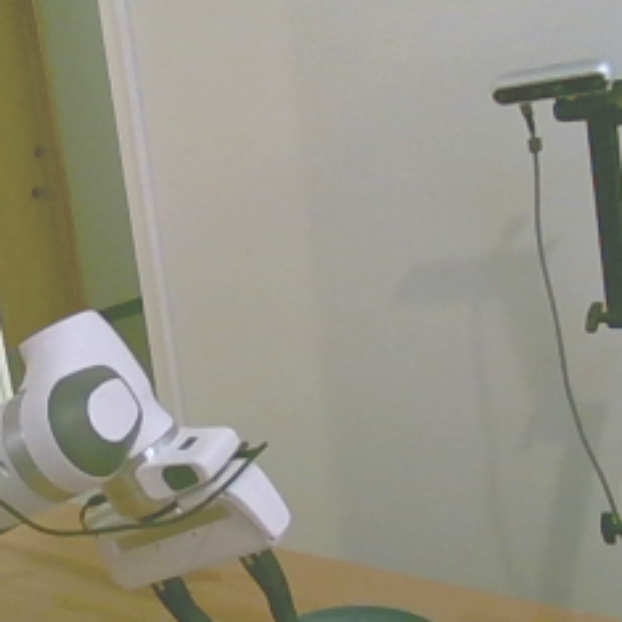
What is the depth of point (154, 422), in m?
0.892
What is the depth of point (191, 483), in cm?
86.4
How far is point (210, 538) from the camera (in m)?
0.903
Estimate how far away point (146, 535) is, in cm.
94.2
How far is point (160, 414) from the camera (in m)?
0.902
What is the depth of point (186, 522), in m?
0.911
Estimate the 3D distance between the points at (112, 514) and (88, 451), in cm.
17.6
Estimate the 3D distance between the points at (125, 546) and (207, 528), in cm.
10.1
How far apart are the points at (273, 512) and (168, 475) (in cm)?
9.5
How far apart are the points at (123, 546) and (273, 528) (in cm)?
16.7
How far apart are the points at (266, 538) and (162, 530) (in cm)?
10.6
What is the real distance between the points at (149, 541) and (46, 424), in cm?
20.4
